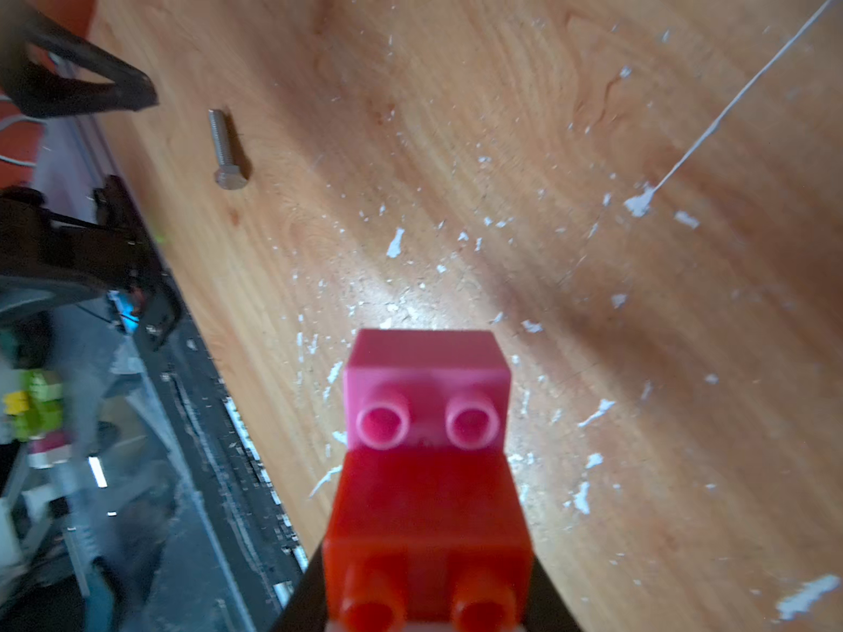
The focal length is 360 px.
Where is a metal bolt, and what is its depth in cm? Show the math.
Position in the image: (226, 150)
Endpoints: (209, 109), (234, 190)
Apparent span = √((234 - 209)² + (190 - 109)²) = 85 px
Actual span ≈ 7.3 cm
Depth = focal length × actual span / apparent span = 360 × 7.3 / 85 = 30.9 cm
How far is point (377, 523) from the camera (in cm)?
6.2
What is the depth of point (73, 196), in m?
0.493
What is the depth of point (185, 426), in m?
0.393
